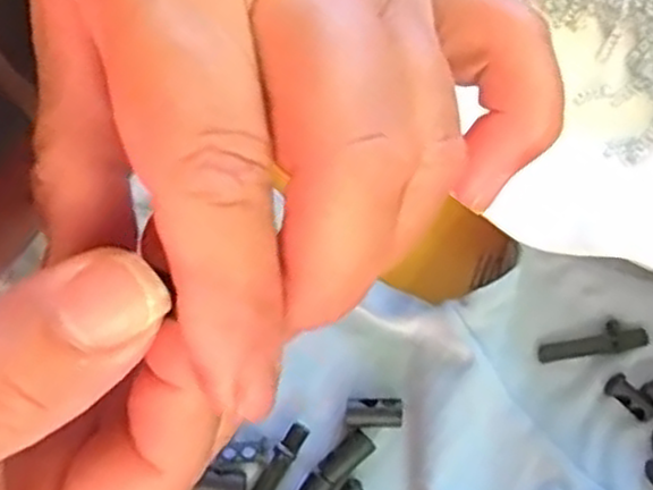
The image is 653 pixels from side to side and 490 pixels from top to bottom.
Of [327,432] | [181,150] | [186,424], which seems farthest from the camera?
[327,432]

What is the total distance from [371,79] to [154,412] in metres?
0.07

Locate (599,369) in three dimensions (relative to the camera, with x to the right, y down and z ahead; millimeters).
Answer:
(90, 41, 268)

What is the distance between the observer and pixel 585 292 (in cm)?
27.2

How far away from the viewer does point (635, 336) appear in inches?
10.57

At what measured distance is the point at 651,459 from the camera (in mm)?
262

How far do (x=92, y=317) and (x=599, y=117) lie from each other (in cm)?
20.8

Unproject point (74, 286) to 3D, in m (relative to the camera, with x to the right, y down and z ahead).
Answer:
(-0.041, 0.007, 0.136)

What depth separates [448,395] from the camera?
0.850ft

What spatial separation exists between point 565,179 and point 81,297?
0.19 meters

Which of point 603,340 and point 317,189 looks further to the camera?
point 603,340

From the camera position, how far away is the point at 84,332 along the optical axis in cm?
13.6

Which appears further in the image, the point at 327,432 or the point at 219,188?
the point at 327,432

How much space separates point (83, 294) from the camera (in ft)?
0.45

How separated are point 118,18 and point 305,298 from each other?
0.175ft

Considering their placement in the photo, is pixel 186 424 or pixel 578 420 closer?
pixel 186 424

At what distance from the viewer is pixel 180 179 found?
127 millimetres

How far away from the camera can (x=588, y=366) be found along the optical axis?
0.27 metres

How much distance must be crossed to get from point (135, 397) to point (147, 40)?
0.06 meters

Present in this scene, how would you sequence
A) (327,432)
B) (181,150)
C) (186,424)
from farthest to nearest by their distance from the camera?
(327,432) > (186,424) > (181,150)

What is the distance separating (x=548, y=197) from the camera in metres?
0.27

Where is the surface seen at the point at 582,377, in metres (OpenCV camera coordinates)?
(0.084, 0.043, 0.268)
